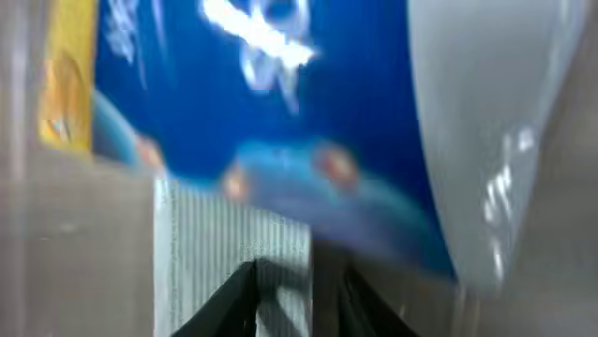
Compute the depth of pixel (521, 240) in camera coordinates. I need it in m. 0.118m
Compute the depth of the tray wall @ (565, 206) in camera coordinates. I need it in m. 0.117m
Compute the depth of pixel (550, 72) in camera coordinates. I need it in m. 0.116m
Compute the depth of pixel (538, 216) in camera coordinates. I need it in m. 0.117m
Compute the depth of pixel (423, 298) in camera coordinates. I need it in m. 0.121m
